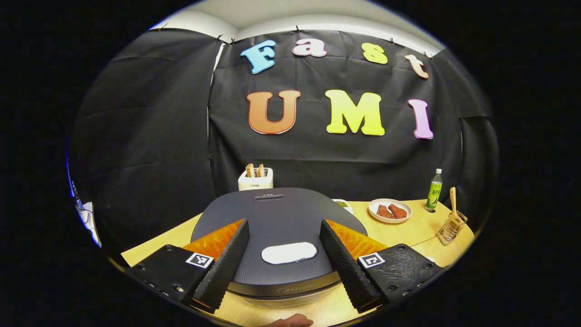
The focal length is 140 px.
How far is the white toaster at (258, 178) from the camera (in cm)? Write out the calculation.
Physical span ≈ 12.5 cm
Edges: (237, 180), (273, 177)
Span in pixels = √((273 - 237)² + (180 - 177)²) = 36 px
Depth = focal length × physical span / span in pixels = 140 × 12.5 / 36 = 48.6 cm
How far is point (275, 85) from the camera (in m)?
0.762
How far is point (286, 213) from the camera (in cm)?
18.5
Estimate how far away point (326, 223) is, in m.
0.130
